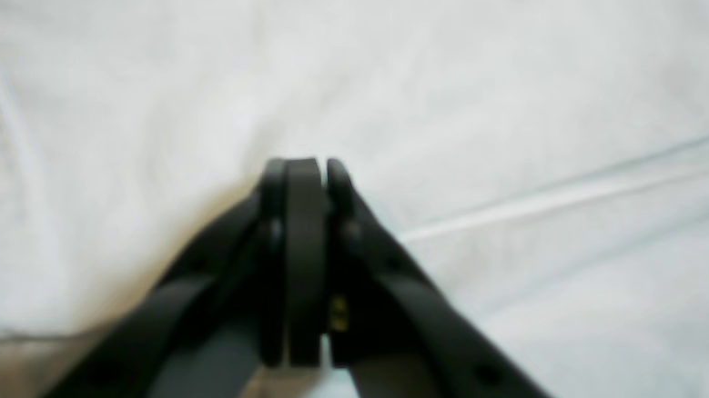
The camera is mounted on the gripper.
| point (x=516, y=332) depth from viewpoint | 5.0 inches. |
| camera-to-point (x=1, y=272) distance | 5.3 inches. |
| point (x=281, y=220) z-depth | 4.0 inches. |
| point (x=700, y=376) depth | 4.8 inches. |
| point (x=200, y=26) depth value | 5.5 inches. |
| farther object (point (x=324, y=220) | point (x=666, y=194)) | Point (x=666, y=194). |
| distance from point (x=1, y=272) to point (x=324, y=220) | 4.1 inches. |
